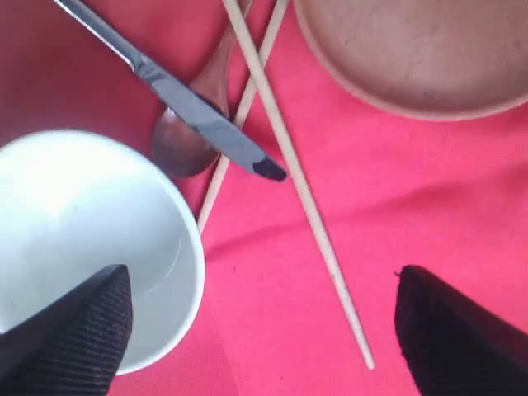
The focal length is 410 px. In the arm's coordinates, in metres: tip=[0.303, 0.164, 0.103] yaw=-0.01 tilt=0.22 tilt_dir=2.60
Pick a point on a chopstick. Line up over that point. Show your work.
Chopstick: pixel (299, 180)
Spot straight below the gripper: (296, 190)
Offset right in the image ≈ 0.002 m
Offset up in the image ≈ 0.006 m
Image right, in the arm's axes = (cos(yaw), sin(yaw)) = (cos(-0.01), sin(-0.01)) = (1.000, -0.010)
Image up, in the arm's axes = (-sin(yaw), cos(yaw)) = (0.010, 1.000)
Move = offset right * image right + offset up * image up = 0.002 * (1.000, -0.010) + 0.006 * (0.010, 1.000) = (0.002, 0.006) m
New position = tip + move = (0.303, 0.164) + (0.002, 0.006) = (0.305, 0.170) m
Length of the move = sqrt(0.002^2 + 0.006^2) = 0.006 m
Already lined up (within 0.02 m)? 0.006 < 0.02, so yes
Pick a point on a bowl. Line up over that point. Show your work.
Bowl: pixel (74, 231)
Spot straight below the gripper: (296, 190)
Offset right in the image ≈ -0.129 m
Offset up in the image ≈ -0.031 m
Image right, in the arm's axes = (cos(yaw), sin(yaw)) = (cos(-0.01), sin(-0.01)) = (1.000, -0.010)
Image up, in the arm's axes = (-sin(yaw), cos(yaw)) = (0.010, 1.000)
Move = offset right * image right + offset up * image up = -0.129 * (1.000, -0.010) + (-0.031) * (0.010, 1.000) = (-0.129, -0.030) m
New position = tip + move = (0.303, 0.164) + (-0.129, -0.030) = (0.174, 0.134) m
Length of the move = sqrt((-0.129)^2 + (-0.030)^2) = 0.132 m
Already lined up (within 0.02 m)? 0.132 >= 0.02, so no
